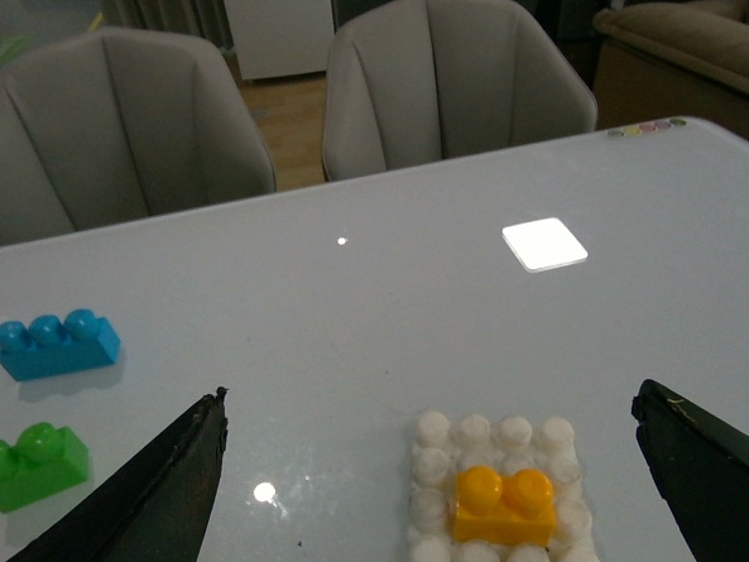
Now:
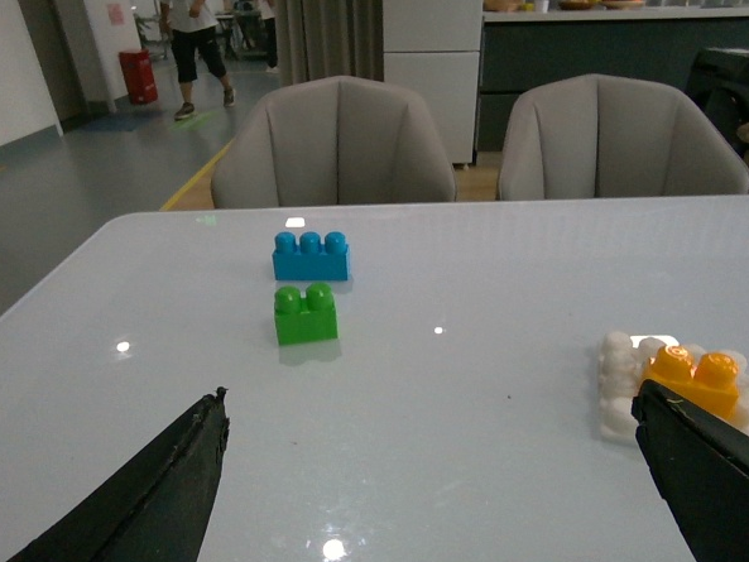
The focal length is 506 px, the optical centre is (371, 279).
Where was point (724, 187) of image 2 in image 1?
[572, 118]
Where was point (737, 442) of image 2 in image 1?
on the gripper
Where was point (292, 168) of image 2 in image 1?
[69, 162]
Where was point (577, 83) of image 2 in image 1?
[403, 8]
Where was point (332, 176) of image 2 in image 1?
[127, 165]
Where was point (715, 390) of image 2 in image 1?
[529, 522]
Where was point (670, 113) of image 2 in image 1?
[509, 33]
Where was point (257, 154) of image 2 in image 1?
[10, 155]
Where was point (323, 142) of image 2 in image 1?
[102, 122]
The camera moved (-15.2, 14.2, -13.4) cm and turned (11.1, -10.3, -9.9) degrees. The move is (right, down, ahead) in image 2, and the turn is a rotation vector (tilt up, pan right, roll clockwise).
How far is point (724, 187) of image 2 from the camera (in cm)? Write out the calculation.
In image 1: (572, 118)
Lens distortion: small
With the camera's turn undone = (572, 118) rotated by (-11.1, 10.3, 9.9) degrees = (695, 257)
Parallax in y = 257 - 187 = 70 px
Pixels from centre = 257 - 279 = -22 px
Depth = (focal length * move down - pixels from centre * move ahead) / parallax = (506 * 14.2 - (-22) * (-13.4)) / 70 = (7185.2 - 294.8) / 70 = 6890.4 / 70 = 98.4 cm
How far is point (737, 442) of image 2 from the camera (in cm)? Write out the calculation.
In image 1: it moves with the camera, so can't triangulate
Depth ≈ 7.9 cm
